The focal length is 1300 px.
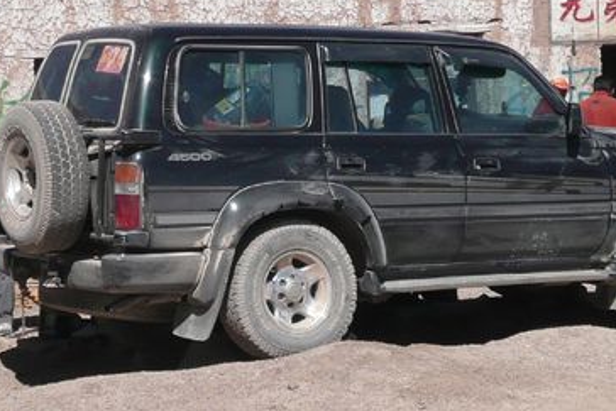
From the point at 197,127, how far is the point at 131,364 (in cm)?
170

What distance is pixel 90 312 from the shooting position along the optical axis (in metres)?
7.21

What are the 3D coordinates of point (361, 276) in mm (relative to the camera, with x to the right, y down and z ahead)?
(308, 410, 7564)

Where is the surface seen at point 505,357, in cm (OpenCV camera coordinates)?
(111, 85, 738)

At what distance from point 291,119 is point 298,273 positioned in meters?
0.86

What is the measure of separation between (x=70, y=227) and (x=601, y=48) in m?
10.4

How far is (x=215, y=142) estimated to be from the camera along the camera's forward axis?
6942mm

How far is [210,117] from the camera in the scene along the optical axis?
702 cm

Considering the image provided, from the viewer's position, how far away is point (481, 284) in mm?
7752

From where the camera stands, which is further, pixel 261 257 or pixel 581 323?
pixel 581 323

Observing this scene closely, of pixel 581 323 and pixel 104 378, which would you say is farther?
pixel 581 323

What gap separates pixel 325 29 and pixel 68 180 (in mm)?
1837

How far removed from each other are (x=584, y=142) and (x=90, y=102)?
120 inches

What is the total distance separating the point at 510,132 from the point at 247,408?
101 inches

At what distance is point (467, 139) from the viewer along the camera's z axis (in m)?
7.71

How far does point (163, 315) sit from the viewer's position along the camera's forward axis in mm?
7348

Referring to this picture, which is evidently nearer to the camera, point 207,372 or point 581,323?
point 207,372

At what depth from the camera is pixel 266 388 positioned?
6.60 m

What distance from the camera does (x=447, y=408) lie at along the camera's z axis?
252 inches

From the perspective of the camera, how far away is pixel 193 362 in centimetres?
745

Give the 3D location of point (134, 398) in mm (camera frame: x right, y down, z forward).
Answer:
(-873, 970, 6599)
